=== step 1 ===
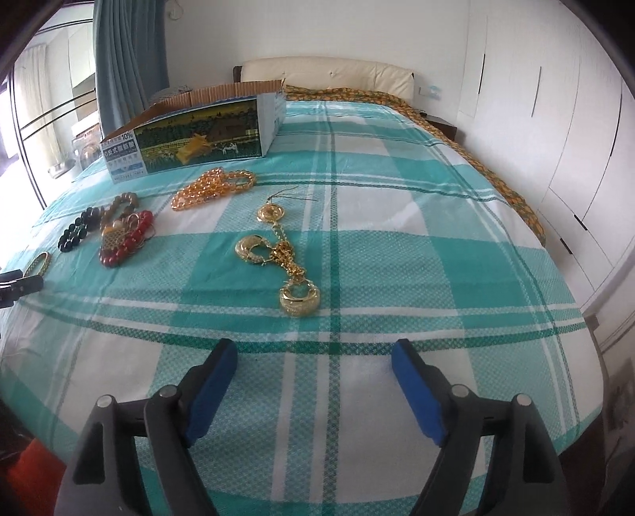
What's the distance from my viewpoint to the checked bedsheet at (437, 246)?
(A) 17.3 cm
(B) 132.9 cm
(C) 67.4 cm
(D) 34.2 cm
(A) 17.3 cm
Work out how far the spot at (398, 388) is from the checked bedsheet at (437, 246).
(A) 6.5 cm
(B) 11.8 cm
(B) 11.8 cm
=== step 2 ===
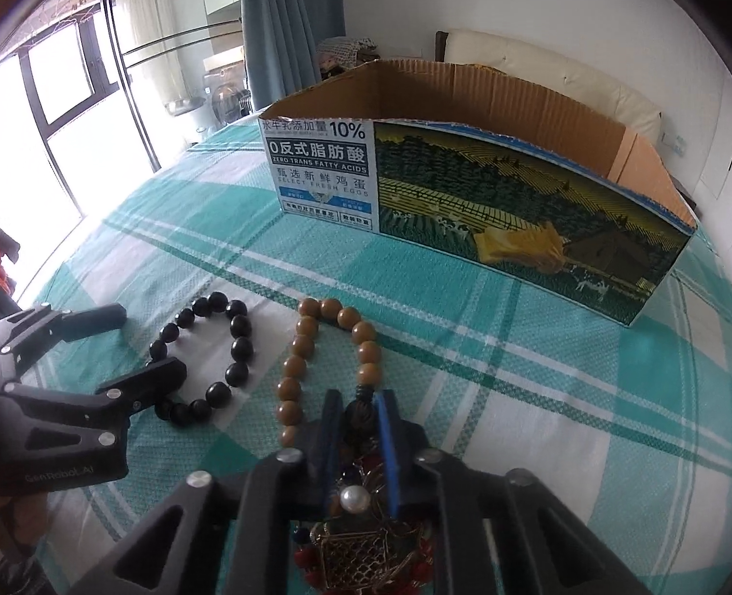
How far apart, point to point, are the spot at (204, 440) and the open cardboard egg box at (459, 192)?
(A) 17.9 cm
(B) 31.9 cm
(A) 17.9 cm
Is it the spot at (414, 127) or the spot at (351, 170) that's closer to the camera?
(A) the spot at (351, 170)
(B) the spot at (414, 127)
(B) the spot at (414, 127)
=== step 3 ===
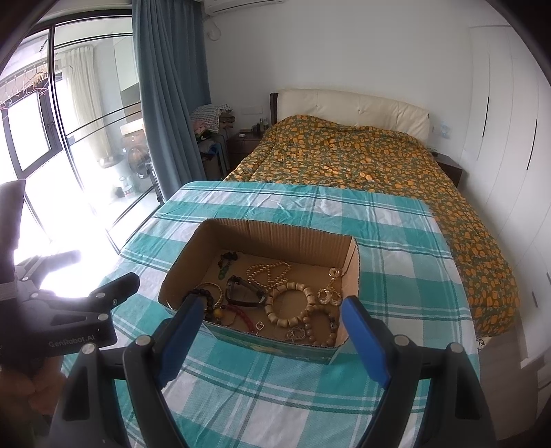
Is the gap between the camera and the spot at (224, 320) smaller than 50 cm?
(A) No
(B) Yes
(B) Yes
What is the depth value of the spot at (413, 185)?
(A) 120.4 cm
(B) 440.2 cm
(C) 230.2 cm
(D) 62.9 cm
(A) 120.4 cm
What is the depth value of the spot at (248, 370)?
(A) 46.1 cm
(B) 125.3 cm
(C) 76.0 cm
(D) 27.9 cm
(D) 27.9 cm
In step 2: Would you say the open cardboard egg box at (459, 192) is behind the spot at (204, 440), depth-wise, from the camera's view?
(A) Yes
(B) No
(A) Yes
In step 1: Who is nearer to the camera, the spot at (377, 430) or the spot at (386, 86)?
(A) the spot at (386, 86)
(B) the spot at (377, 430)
(B) the spot at (377, 430)
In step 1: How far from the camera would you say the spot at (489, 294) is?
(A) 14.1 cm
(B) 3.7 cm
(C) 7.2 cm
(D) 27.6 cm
(A) 14.1 cm
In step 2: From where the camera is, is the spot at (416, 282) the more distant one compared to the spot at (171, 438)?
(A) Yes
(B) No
(A) Yes
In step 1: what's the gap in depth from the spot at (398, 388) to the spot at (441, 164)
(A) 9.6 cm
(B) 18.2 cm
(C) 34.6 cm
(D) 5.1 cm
(B) 18.2 cm
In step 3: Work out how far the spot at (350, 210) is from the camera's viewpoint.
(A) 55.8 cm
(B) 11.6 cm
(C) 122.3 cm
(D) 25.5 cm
(A) 55.8 cm
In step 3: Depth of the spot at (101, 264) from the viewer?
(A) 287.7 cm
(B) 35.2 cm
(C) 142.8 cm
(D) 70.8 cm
(C) 142.8 cm
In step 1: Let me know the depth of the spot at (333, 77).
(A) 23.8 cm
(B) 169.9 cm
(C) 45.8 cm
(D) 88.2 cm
(B) 169.9 cm
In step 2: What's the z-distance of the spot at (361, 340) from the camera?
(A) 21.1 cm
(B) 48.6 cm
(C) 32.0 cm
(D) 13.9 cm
(D) 13.9 cm
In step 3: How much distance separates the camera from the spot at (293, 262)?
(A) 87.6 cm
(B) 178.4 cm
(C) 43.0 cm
(C) 43.0 cm
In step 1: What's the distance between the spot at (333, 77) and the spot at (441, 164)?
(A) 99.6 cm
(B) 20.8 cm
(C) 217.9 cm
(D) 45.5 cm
(C) 217.9 cm
